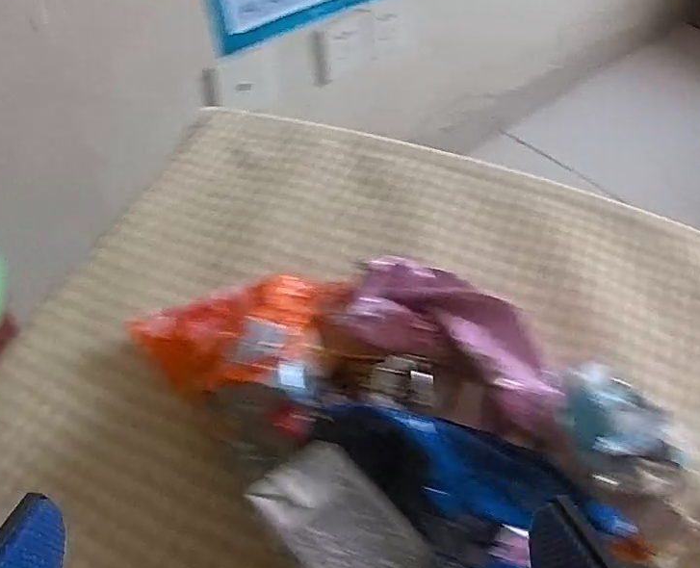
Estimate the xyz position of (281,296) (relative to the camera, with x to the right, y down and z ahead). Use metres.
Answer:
(-0.034, 0.006, 0.293)

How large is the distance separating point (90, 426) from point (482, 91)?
3.388 ft

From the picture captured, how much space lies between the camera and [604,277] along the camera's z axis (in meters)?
0.34

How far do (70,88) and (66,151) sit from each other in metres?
0.07

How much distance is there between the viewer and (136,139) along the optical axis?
64.4cm

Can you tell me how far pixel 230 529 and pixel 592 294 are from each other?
24.1cm

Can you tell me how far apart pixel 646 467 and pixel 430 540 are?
0.09 meters

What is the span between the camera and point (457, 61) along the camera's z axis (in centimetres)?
100.4

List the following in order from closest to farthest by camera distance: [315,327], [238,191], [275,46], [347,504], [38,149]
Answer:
1. [347,504]
2. [315,327]
3. [238,191]
4. [38,149]
5. [275,46]

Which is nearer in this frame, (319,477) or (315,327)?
(319,477)

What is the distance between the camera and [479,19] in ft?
3.22

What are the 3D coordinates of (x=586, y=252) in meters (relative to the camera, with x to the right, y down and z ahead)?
(0.151, -0.022, 0.355)

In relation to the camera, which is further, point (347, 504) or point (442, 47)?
point (442, 47)

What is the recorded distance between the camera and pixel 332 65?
0.81 metres

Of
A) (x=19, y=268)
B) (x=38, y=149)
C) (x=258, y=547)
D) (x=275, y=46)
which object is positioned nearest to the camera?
(x=258, y=547)

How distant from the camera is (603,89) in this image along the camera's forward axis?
1382 mm

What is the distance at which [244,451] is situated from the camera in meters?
0.24

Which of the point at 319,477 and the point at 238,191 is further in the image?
the point at 238,191

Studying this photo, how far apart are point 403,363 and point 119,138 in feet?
1.69

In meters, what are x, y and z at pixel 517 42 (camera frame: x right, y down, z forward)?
(0.346, -0.493, 1.102)

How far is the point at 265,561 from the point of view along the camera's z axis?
0.768 ft

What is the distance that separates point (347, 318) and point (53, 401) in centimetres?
16.5

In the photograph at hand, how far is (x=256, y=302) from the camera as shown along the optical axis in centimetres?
30.3
